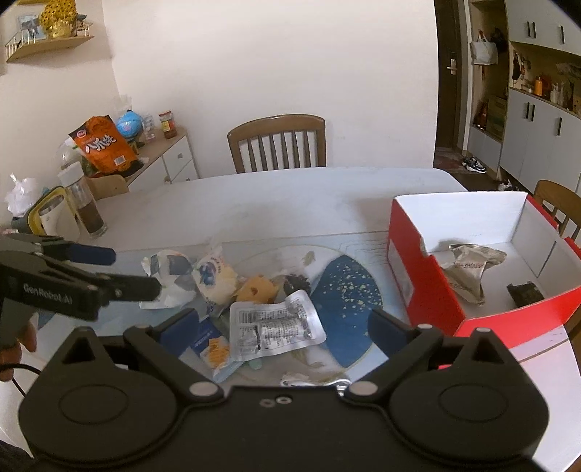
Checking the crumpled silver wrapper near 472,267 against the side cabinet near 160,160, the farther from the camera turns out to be the side cabinet.
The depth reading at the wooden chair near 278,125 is 45.5 in.
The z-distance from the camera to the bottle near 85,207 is 21.3 in.
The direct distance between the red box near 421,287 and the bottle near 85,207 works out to 28.3 in.
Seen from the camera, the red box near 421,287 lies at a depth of 10.9 in.
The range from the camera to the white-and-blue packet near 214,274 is 13.7 in.
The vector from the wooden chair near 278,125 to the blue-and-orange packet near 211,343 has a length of 42.9 in.
